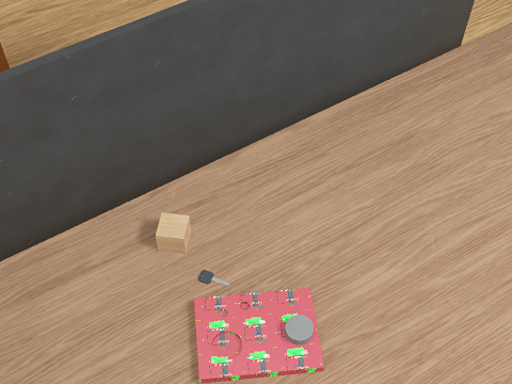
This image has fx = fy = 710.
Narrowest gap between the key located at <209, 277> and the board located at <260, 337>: 2.5 cm
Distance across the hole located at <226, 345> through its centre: 4.8 cm
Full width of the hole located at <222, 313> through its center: 1.5 cm
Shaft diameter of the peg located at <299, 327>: 4.4 cm
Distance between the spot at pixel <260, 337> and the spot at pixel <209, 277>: 14.2 cm
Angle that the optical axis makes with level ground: 53°
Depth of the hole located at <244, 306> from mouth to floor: 0.6 cm
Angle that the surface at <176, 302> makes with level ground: 0°
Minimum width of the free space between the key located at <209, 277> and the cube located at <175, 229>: 4.4 cm
